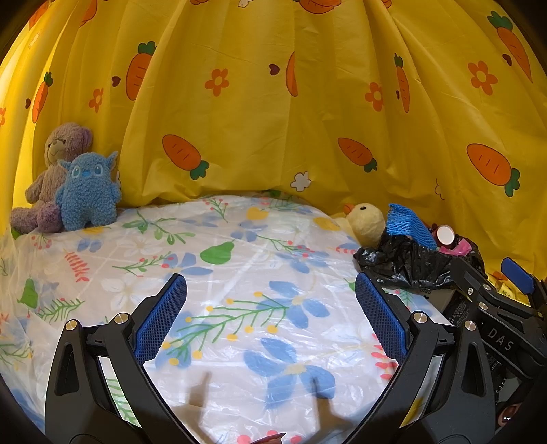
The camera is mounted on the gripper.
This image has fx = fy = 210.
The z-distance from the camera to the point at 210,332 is 0.22 m.
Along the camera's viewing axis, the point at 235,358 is 0.19 m out.
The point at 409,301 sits 0.27 m from the camera.
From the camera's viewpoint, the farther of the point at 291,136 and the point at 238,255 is the point at 291,136.
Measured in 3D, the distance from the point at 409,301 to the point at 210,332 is 0.31 m.
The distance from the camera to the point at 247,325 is 0.24 m.
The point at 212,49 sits 0.43 m from the camera.
